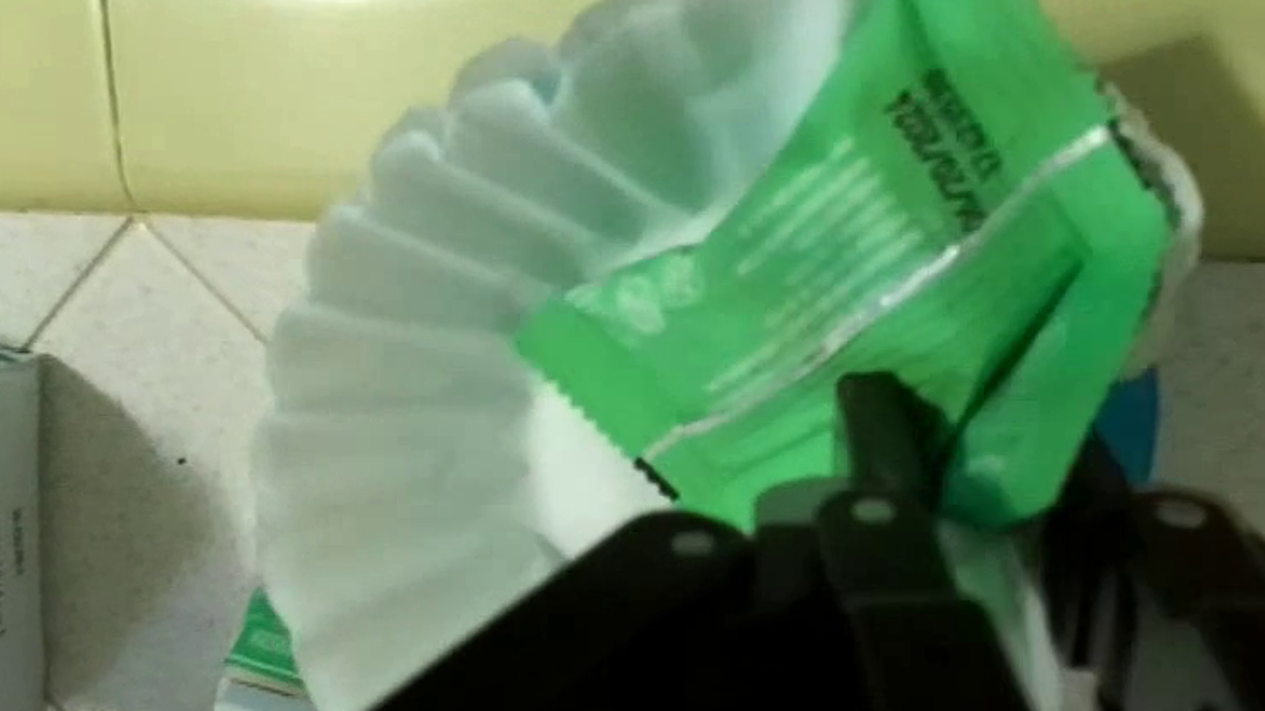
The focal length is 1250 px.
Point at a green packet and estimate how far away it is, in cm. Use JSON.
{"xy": [880, 241], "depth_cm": 15.9}
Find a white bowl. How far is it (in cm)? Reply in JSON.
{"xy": [389, 432], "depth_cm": 19.3}
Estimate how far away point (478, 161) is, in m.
0.172
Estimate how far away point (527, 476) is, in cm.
20.8
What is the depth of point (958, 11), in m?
0.154
